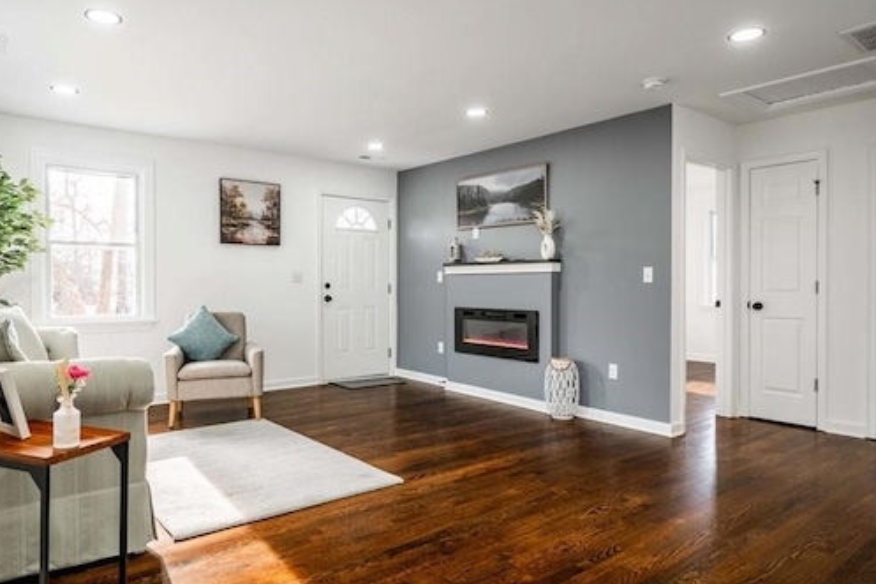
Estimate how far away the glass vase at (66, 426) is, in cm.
179.8
